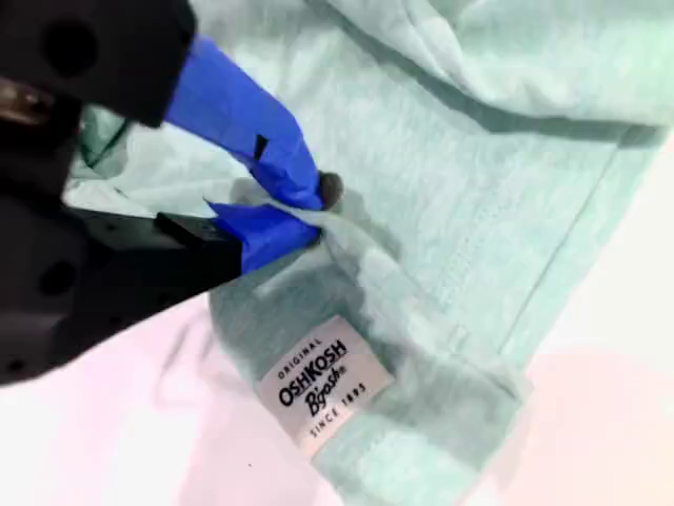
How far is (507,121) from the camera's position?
0.419ft

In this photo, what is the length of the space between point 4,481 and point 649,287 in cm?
31.1

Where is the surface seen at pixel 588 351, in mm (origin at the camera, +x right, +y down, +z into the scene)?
(53, 28, 108)

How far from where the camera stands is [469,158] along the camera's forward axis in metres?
0.12

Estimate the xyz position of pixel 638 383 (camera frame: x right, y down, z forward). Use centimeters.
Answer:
(6.0, 3.3, 10.0)

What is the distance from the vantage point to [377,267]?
0.12 meters

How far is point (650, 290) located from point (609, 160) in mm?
36

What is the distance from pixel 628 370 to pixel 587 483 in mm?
29

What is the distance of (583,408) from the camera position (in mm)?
106

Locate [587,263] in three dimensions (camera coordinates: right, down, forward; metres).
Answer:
(0.056, 0.005, 0.113)

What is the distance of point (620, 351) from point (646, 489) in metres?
0.03

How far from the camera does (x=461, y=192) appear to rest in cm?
12.2

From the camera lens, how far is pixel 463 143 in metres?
0.13

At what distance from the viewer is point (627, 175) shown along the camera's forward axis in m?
0.11

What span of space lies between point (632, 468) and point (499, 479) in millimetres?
30

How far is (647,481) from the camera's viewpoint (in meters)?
0.10

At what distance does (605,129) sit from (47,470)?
276 millimetres

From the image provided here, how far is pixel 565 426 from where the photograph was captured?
107 mm
